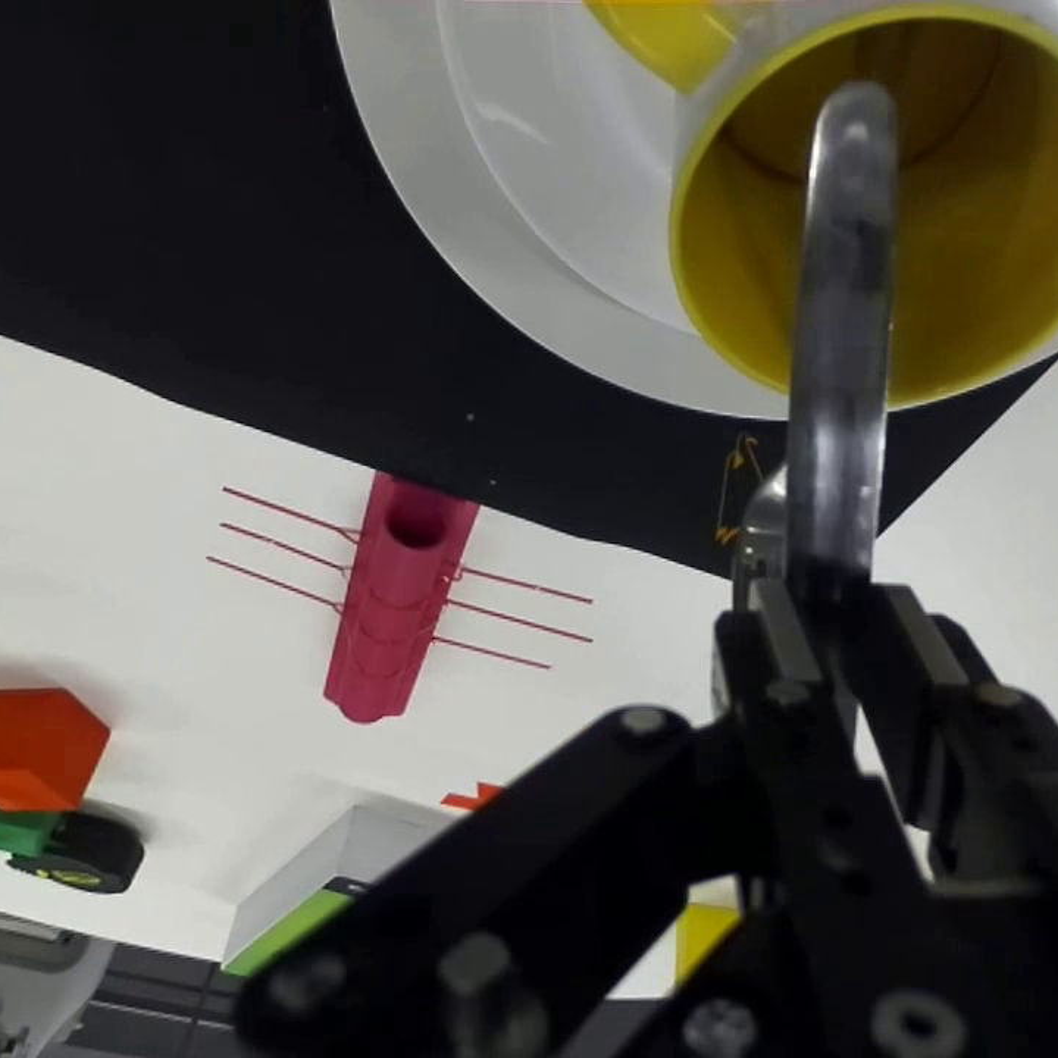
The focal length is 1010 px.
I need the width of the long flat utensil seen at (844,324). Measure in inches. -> About 0.6in
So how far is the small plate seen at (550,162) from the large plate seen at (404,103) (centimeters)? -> About 4.0cm
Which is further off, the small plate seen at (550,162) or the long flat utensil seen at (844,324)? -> The small plate
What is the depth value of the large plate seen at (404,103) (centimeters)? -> About 26.3cm
